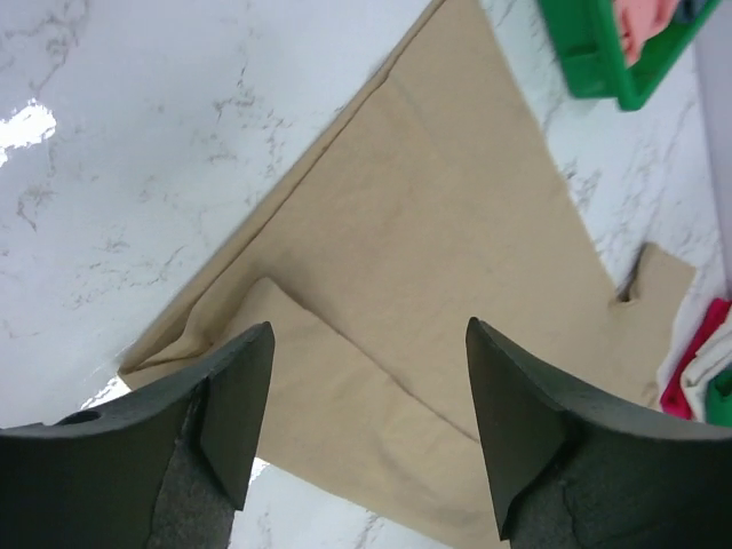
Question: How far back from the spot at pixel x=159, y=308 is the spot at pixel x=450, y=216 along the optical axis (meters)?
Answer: 0.108 metres

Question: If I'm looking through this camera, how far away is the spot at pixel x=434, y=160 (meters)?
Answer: 0.341 metres

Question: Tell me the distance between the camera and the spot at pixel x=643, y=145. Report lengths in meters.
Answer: 0.506 metres

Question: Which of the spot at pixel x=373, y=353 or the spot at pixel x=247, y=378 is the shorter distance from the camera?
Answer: the spot at pixel x=247, y=378

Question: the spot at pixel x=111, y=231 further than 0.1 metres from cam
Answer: yes

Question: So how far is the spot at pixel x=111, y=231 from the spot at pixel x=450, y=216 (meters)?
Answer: 0.239 metres

